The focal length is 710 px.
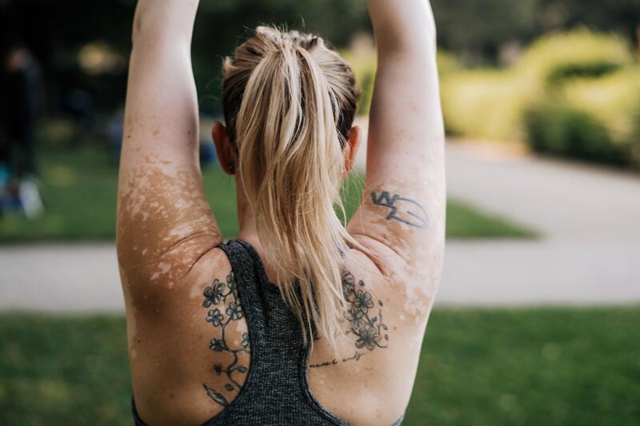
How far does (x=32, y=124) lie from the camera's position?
11.0 m

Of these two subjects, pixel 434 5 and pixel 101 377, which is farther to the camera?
pixel 434 5

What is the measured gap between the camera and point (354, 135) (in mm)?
1554

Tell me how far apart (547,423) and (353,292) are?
3.30m

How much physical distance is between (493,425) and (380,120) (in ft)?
10.4

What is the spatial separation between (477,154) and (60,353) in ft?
48.5

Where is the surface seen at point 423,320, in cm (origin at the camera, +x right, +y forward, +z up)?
(20, 137, -21)

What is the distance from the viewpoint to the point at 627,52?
17391 mm

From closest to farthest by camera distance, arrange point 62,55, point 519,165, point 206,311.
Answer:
point 206,311
point 519,165
point 62,55

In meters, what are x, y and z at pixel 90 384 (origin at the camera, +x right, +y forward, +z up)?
(-1.48, 4.59, -1.10)

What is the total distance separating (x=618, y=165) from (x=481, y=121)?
6.54 metres

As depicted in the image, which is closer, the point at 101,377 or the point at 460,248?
the point at 101,377

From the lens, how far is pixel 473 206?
10.5m

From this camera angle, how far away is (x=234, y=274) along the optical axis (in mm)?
1285

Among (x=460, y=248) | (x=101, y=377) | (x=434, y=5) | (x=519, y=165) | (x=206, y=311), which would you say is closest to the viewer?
(x=206, y=311)

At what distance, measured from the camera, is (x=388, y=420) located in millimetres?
1349

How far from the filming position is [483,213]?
32.8ft

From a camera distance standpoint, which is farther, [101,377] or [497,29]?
[497,29]

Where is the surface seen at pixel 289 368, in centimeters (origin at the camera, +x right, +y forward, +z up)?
(-5, 127, -28)

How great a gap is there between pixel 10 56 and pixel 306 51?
11.2 m

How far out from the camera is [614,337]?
5348mm

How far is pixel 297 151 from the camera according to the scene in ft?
4.14

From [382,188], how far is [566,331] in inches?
180
